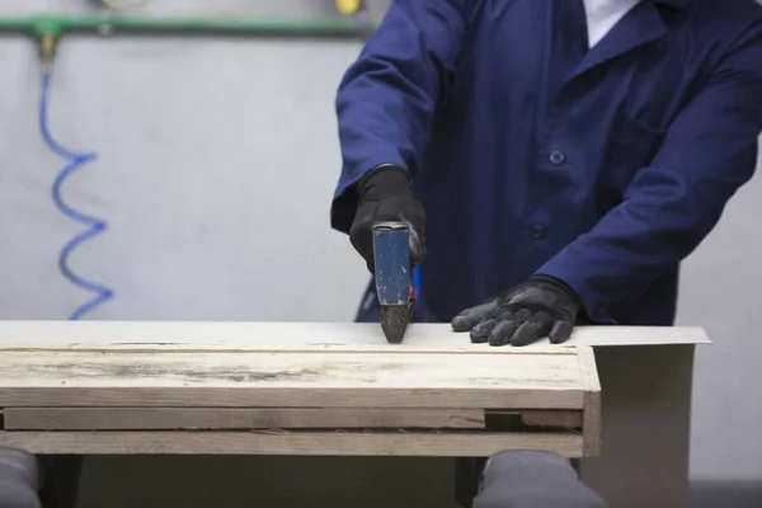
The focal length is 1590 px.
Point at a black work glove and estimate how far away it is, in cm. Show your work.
Location: (523, 314)
Edges: (452, 328), (579, 302)
Apparent span = sqrt((579 - 452)^2 + (328 - 302)^2) = 130 px
True span: about 16.0 cm
Distance from the camera = focal length * true span / apparent span = 1590 * 16.0 / 130 = 195.7 cm
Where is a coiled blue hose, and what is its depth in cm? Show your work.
Location: (67, 210)
Edges: (45, 73), (93, 309)
Apparent span = sqrt((93 - 45)^2 + (309 - 73)^2) = 241 px
True span: about 45.4 cm
Distance from the camera = focal length * true span / apparent span = 1590 * 45.4 / 241 = 299.5 cm
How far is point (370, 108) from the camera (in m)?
2.084
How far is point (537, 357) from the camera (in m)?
1.839
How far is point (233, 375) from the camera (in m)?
1.772
